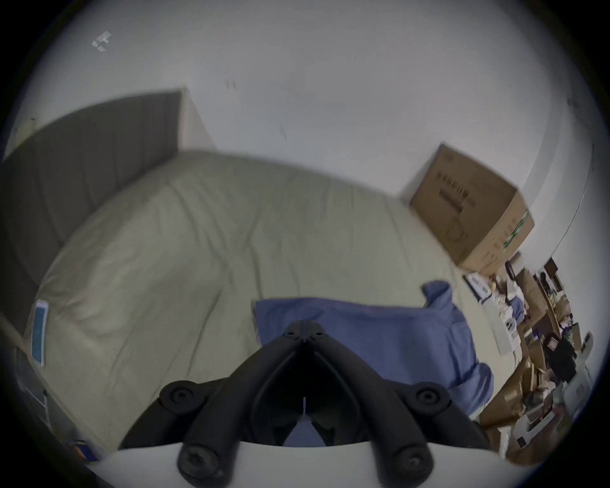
**What's the camera depth reading for the spot at pixel x=305, y=211, in cm? Leave out the unit.**
59.6

**What distance separates the spot at pixel x=361, y=195 from the camera, in cm? Leave out the unit.**
88.2

**How far is the spot at pixel x=274, y=128 from me, looking through this camera, in cm? Leave out the unit.**
79.6

**What's the spatial distance between the spot at pixel x=305, y=211 and the spot at pixel x=424, y=110, in cm? Leave out the unit.**
95.0

**Tell me the distance between the camera and the spot at pixel x=282, y=104. (Unit: cm) Leave out the unit.**
71.3

